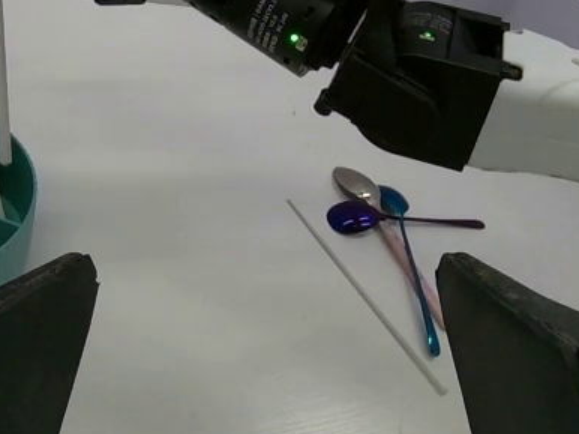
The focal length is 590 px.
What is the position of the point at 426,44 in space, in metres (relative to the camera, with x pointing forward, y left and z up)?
(0.272, -0.064, 0.081)

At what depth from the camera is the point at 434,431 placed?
0.489m

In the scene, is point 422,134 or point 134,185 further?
point 134,185

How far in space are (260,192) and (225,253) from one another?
0.087 metres

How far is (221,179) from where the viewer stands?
0.574 m

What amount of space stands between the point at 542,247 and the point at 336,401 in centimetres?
36.7

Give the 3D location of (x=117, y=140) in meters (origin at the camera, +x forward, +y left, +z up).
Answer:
(0.555, 0.163, 0.073)

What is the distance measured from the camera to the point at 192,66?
66.6 centimetres

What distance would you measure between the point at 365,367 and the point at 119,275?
0.717 ft

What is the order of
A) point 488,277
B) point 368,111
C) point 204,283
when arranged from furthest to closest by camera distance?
point 204,283
point 368,111
point 488,277

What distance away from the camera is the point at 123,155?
0.548 meters

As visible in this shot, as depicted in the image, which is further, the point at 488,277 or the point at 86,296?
the point at 86,296

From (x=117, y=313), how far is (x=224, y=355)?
0.289 ft

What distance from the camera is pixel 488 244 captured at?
66.8 centimetres

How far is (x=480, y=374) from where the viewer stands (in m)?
0.123

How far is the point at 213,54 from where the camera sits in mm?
693

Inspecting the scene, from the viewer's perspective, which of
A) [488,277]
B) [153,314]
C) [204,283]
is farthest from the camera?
[204,283]

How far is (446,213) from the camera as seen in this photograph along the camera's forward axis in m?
0.672

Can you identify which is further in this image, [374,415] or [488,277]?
[374,415]

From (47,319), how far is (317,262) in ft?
1.447

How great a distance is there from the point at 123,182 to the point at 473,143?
1.123 ft

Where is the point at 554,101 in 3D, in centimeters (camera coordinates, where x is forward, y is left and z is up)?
(26.4, -12.0, 5.2)

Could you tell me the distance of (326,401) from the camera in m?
0.471
